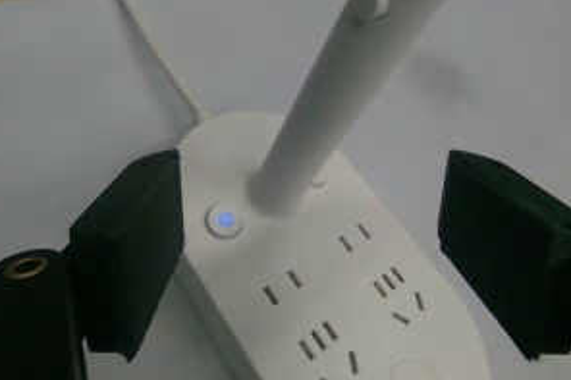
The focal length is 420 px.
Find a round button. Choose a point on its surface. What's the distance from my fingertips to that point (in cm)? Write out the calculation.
Where the fingertips would meet: at (309, 178), depth ~ 11.4 cm
Round button: at (224, 218), depth ~ 17.6 cm
Ahead = object depth - fingertip depth = 17.6 - 11.4 = 6.2 cm
Right of the fingertips ~ -3.0 cm
Down from the fingertips ~ 2.1 cm
Straight-line distance = sqrt(ahead**2 + right**2 + down**2) = sqrt(6.2**2 + (-3.0)**2 + 2.1**2) = 7.2 cm
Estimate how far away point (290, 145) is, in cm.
15.2
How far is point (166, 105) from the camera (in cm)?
24.1
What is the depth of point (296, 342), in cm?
15.9
